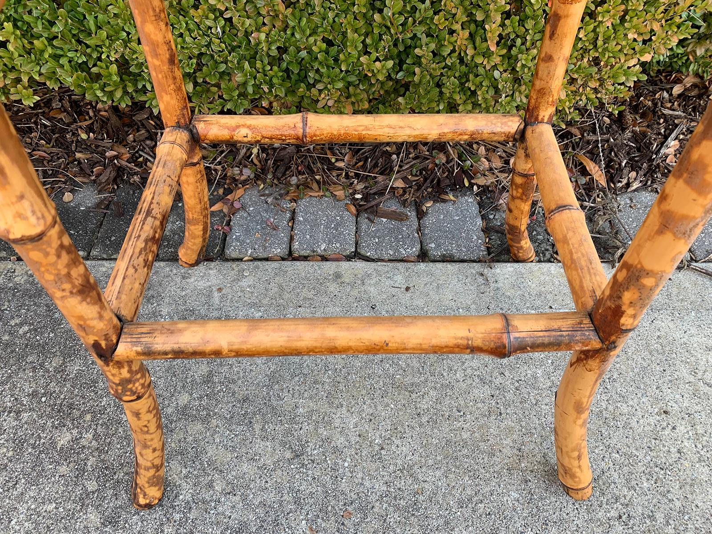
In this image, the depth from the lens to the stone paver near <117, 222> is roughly 38.2 inches.
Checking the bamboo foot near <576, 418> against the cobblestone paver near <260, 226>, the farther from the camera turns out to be the cobblestone paver.
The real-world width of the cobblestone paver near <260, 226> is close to 4.4 inches.
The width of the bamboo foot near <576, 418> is 1.3 inches.
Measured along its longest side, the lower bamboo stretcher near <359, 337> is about 16.5 inches.
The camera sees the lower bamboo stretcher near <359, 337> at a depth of 22.8 inches.
